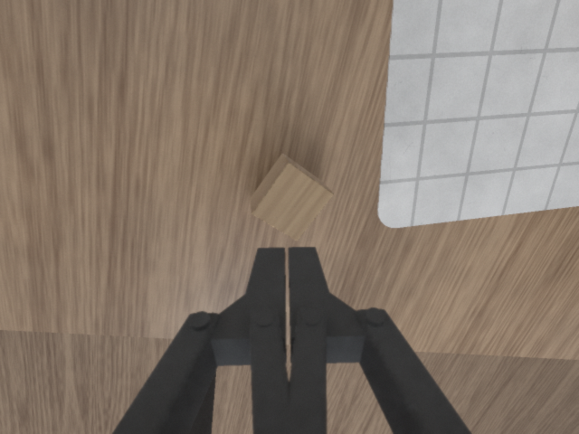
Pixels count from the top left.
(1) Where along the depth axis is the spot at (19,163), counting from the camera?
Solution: 13.5 centimetres
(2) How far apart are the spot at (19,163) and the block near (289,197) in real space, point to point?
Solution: 12.6 centimetres
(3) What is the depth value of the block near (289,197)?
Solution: 13.9 centimetres
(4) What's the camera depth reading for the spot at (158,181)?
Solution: 14.8 centimetres
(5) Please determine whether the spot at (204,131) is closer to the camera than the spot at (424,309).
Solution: yep
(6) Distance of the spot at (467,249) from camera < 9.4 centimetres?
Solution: nope
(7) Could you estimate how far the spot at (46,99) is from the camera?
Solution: 12.7 centimetres
